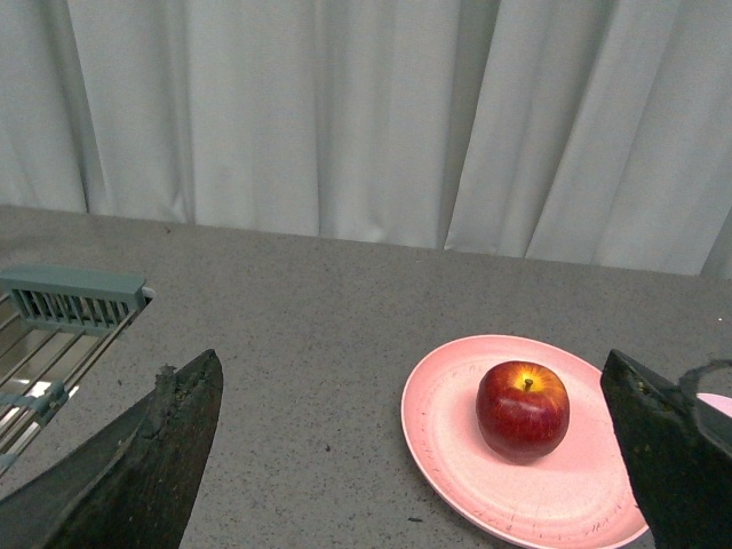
Which way, right or left, should the robot turn its wrist to bring the apple to the middle of the picture?
A: left
B: right

B: right

Which direction, left or right, would the apple travel in this view if relocated farther from the gripper on the same side?
A: left
B: right

B: right

If the two vertical halves of the frame changed places, would the part of the plate at <567, 500> be found to the right of the centre line?
A: yes
B: no

B: no

